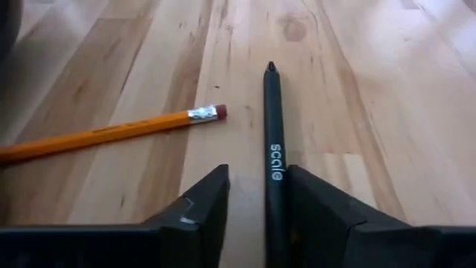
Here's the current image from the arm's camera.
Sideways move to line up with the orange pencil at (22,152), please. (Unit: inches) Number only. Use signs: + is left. 4.5
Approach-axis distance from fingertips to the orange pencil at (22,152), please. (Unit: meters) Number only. 0.009
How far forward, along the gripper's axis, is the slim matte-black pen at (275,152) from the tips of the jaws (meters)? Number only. 0.007
